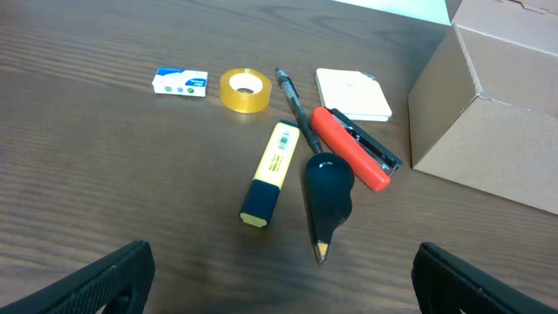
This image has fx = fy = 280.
To centre the white eraser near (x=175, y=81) in the photo, should the camera be panned right or left?
=> left
Would turning the camera left reduce the error in centring the white eraser?
=> yes
